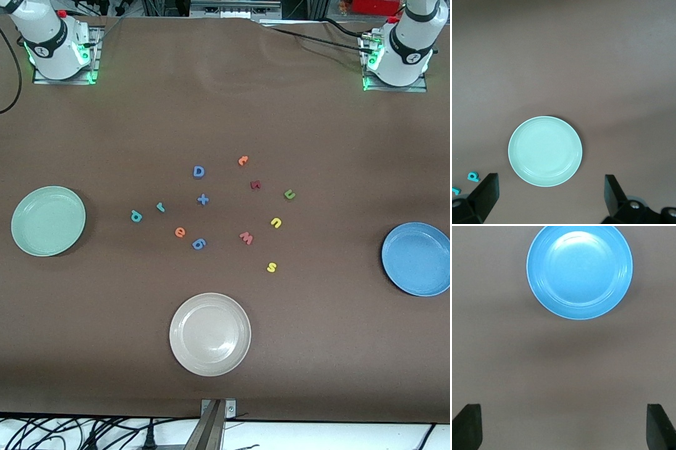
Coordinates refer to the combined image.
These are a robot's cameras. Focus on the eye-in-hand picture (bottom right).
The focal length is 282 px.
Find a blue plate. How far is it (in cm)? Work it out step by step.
Pixel: (580, 266)
Endpoints: (526, 266), (632, 266)
Apparent size = 632 - 526 = 106 px
Physical size ≈ 19.9 cm
Distance from the camera = focal length * physical size / apparent size = 282 * 19.9 / 106 = 52.9 cm
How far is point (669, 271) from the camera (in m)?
0.557
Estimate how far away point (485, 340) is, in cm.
57.1
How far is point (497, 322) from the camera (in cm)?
56.4
